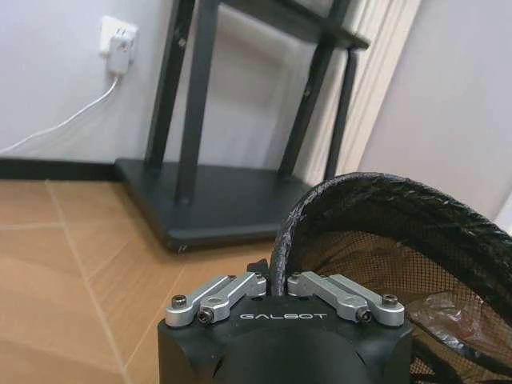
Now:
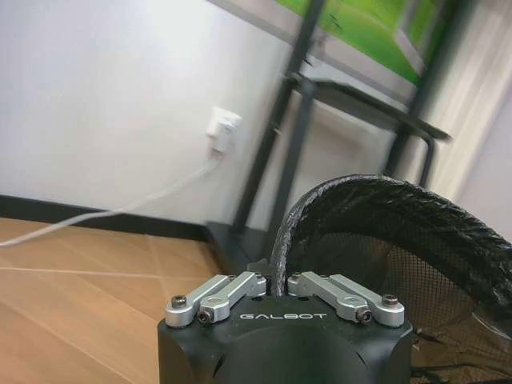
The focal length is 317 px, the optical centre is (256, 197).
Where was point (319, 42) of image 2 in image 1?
out of view
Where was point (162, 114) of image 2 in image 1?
[27, 23]
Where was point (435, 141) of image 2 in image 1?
[357, 51]
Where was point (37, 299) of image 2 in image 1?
out of view
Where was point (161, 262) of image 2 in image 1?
[65, 208]
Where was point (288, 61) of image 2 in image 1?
out of view
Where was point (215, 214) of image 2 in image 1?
[126, 150]
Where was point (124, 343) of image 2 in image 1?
[15, 303]
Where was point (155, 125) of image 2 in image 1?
[22, 39]
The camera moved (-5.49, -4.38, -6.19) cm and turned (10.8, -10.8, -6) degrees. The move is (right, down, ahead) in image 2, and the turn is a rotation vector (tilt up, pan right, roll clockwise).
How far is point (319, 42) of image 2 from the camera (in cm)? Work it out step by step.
In image 1: out of view, so can't triangulate
Depth ≈ 101.8 cm
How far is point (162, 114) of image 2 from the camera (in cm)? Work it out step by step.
In image 1: (27, 23)
Lens distortion: small
With the camera's turn undone = (27, 23) rotated by (-10.8, 10.8, 6) degrees = (134, 91)
Parallax in x = 134 - 162 = -28 px
Pixels from centre = 134 - 256 = -122 px
Depth = (focal length · move right - pixels from centre · move ahead) / parallax = (317 · (-5.49) - (-122) · (-6.19)) / (-28) = (-1740.33 - 755.18) / (-28) = -2495.51 / (-28) = 89.1 cm
